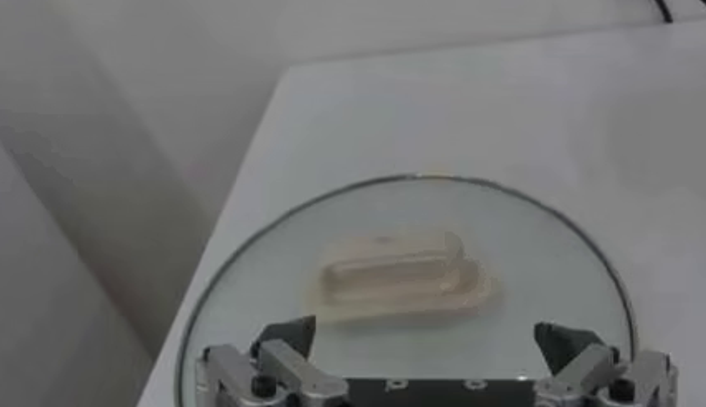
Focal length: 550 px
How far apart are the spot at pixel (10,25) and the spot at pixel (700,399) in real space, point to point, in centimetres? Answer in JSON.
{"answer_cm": 78.7}
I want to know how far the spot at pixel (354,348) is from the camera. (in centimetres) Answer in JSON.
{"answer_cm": 32.9}
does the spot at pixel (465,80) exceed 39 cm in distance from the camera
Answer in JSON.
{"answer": true}
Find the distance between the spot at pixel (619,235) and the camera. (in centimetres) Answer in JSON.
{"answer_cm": 37.0}
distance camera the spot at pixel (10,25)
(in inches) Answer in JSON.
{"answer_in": 26.9}
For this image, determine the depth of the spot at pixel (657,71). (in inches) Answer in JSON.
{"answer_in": 20.7}
